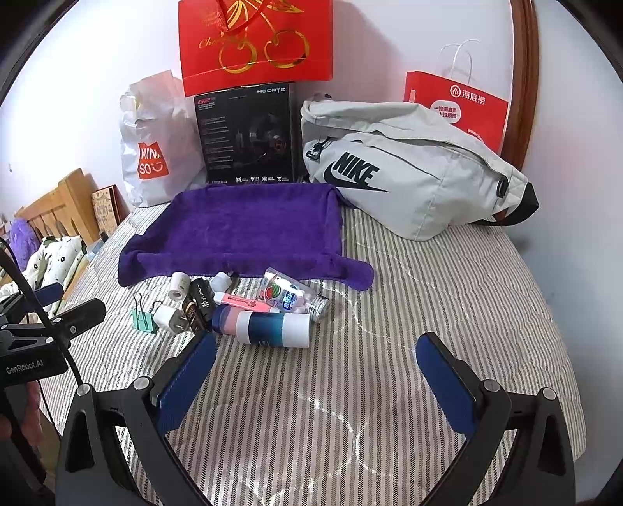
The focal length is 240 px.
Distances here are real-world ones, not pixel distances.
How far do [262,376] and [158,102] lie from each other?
1.696ft

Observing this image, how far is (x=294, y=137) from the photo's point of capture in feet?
1.460

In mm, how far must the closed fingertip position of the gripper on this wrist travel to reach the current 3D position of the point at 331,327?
138

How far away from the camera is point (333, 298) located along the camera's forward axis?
290 millimetres

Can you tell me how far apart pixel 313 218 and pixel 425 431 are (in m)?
0.350

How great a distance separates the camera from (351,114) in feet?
1.165

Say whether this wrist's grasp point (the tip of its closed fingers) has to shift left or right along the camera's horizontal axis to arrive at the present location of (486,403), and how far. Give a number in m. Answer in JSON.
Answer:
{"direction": "right", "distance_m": 0.054}

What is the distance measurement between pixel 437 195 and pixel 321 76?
0.297 metres

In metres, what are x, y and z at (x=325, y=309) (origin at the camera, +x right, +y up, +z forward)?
(0.010, -0.049, 0.265)

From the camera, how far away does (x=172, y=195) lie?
474 millimetres

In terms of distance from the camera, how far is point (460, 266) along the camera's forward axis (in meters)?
0.327

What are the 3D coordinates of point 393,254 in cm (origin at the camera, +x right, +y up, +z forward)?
(11.5, 1.6, 34.8)

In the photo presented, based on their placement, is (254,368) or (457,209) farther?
(457,209)

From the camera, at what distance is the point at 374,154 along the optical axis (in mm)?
347

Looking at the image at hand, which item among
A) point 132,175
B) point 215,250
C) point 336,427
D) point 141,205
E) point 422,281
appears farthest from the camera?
point 141,205

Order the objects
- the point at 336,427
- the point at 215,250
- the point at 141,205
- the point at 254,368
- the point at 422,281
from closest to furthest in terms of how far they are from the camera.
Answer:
the point at 336,427
the point at 254,368
the point at 422,281
the point at 215,250
the point at 141,205

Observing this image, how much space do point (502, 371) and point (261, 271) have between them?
332 mm

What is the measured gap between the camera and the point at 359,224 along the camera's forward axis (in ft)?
1.319

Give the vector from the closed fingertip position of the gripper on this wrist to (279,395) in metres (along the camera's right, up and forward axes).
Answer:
(-0.036, -0.088, 0.074)

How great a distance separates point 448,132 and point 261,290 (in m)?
0.330

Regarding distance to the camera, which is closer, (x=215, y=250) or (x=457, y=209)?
(x=457, y=209)

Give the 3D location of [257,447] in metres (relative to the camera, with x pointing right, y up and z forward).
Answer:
(-0.053, -0.163, 0.163)

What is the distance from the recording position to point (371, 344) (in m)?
0.244

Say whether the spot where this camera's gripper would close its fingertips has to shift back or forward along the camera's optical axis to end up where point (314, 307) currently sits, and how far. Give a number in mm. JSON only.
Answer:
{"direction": "forward", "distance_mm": 128}

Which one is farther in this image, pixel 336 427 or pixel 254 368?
pixel 254 368

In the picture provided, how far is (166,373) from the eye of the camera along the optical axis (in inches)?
2.72

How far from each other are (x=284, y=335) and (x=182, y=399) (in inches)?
6.31
